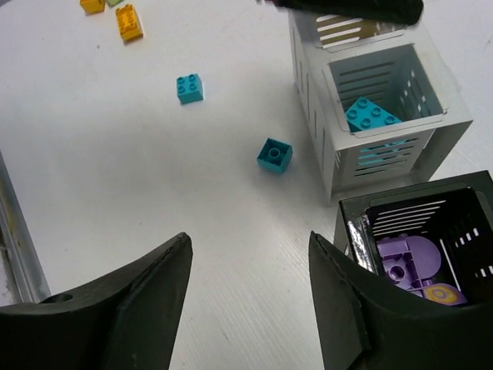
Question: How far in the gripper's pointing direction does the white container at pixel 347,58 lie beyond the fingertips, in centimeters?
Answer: 19.6 cm

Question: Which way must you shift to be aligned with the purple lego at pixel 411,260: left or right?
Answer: Right

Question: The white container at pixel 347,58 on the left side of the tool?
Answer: No

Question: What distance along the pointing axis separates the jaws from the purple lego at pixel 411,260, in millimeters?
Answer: 52 mm

